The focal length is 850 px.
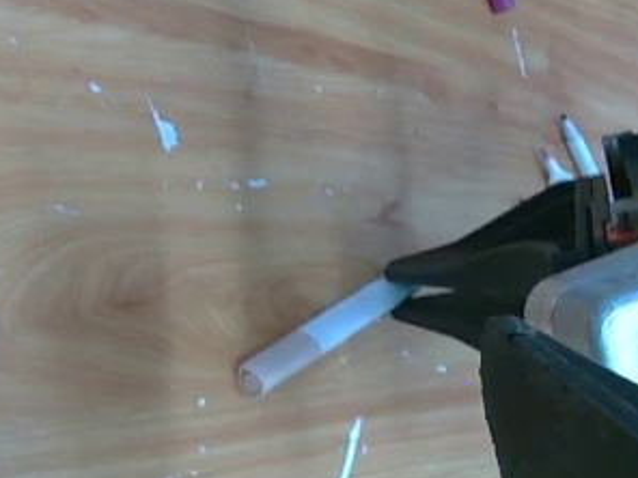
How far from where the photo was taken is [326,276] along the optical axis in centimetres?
31.7

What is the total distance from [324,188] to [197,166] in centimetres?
6.3

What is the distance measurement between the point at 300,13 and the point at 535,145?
0.18 m

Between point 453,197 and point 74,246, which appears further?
point 453,197

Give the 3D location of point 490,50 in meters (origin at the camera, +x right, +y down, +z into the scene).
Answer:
(0.086, -0.095, 0.434)

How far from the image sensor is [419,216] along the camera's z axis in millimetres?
368

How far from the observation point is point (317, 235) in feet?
1.04

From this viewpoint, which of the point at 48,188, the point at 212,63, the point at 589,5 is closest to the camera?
the point at 48,188

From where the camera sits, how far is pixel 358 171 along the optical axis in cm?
34.0

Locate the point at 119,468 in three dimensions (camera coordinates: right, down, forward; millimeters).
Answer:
(-57, 66, 238)

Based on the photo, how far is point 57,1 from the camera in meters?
0.24

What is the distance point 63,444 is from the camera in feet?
0.74

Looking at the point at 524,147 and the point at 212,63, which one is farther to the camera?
the point at 524,147

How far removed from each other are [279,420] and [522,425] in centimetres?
16.9

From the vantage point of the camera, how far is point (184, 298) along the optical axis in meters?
0.26

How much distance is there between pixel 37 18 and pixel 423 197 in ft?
0.62

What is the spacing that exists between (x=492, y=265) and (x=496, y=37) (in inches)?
7.99

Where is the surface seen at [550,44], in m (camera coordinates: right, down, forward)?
(0.130, -0.110, 0.487)

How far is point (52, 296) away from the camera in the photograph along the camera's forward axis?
9.00 inches

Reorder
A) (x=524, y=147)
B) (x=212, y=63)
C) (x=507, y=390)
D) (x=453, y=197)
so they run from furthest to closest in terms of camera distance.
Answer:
(x=524, y=147)
(x=453, y=197)
(x=212, y=63)
(x=507, y=390)

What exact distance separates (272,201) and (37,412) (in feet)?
0.38

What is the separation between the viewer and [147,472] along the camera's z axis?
24.6cm

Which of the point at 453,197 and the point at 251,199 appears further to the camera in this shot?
the point at 453,197
